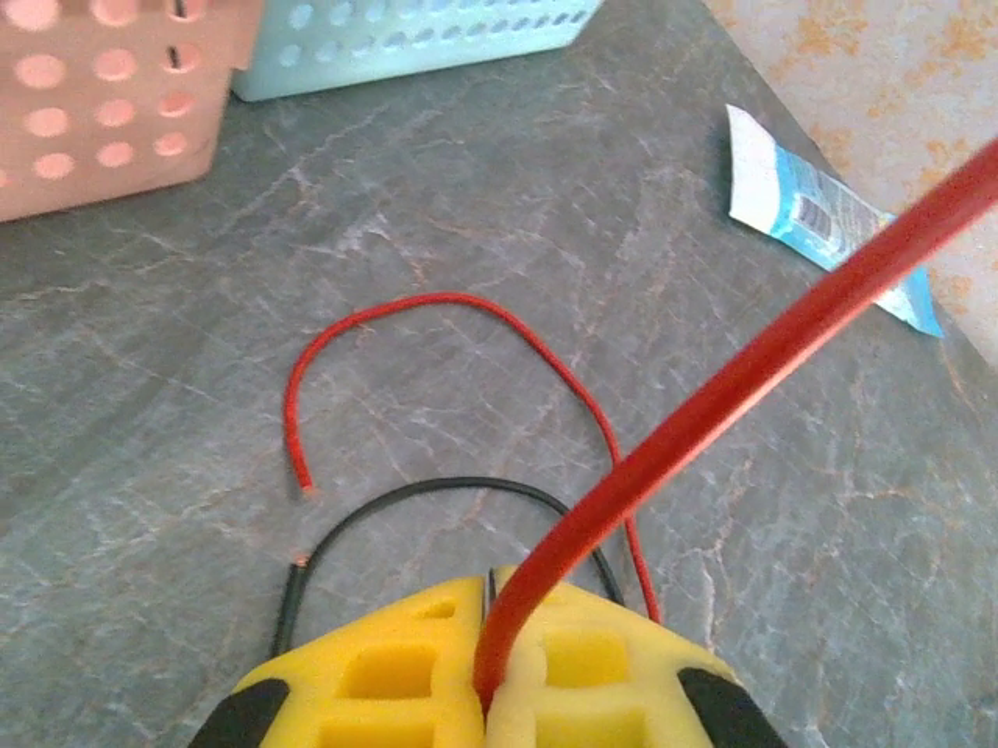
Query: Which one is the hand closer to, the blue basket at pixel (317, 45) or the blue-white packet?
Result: The blue basket.
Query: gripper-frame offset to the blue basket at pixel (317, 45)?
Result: Left 6.2 cm / up 8.3 cm / forward 16.1 cm.
